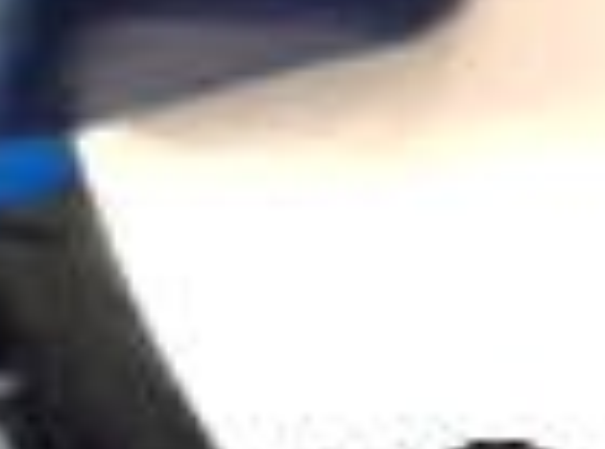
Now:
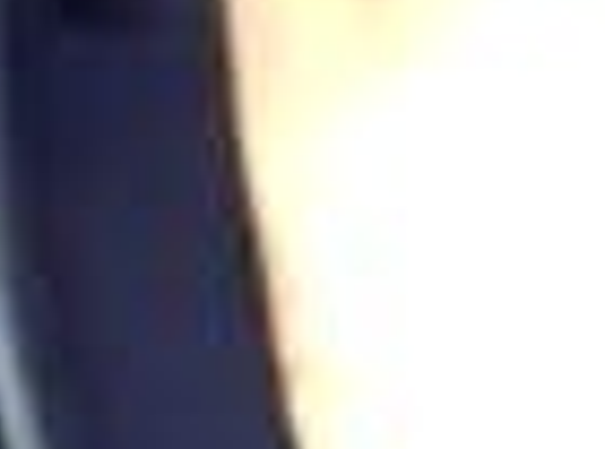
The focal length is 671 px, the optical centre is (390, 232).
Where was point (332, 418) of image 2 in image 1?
out of view
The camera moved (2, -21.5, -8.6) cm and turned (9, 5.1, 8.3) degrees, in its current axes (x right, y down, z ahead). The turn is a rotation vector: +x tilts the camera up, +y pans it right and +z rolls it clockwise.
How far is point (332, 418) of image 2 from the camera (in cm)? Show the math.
Same point in image 1: out of view, so can't triangulate
Depth by eye ≈ 21.2 cm
